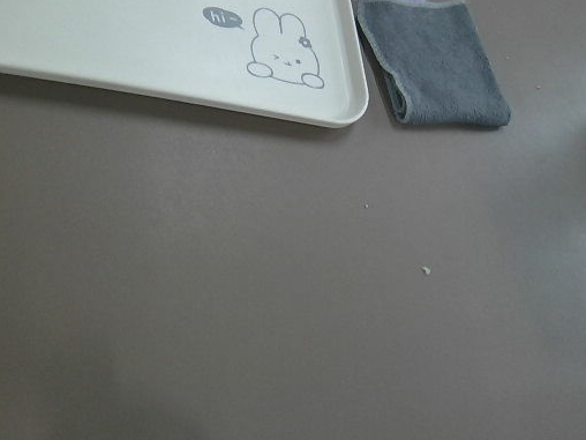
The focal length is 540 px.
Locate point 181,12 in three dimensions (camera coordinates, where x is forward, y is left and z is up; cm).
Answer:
(35.3, 7.3, 13.7)

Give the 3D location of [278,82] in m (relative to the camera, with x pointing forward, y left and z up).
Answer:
(0.366, 0.010, 0.094)

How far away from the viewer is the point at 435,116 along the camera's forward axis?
41.4cm

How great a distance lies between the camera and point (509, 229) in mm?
418

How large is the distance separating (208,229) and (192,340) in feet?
0.207

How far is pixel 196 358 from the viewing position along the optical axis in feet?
0.894

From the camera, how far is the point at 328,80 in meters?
0.388

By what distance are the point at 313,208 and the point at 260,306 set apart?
0.251 ft

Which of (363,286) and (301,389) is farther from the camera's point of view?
(363,286)

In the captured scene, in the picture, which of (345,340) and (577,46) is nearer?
(345,340)

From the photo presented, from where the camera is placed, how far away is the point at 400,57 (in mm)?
423

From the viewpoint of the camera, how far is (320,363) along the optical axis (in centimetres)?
30.3

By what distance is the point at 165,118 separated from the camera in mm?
318

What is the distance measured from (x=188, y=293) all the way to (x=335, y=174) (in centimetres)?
13.3

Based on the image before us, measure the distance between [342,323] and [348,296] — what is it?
0.019 meters

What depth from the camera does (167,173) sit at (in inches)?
12.03

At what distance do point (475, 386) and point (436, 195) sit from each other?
0.443 ft

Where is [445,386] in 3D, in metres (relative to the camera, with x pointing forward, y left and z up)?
(0.335, -0.095, -0.103)

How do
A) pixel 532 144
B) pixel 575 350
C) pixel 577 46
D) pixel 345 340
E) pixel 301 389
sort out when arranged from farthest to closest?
pixel 577 46 → pixel 532 144 → pixel 575 350 → pixel 345 340 → pixel 301 389

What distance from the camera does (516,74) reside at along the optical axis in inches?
19.94

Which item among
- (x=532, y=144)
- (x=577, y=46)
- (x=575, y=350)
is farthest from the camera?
(x=577, y=46)

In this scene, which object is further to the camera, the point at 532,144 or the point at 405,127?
the point at 532,144

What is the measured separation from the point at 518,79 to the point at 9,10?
1.391ft
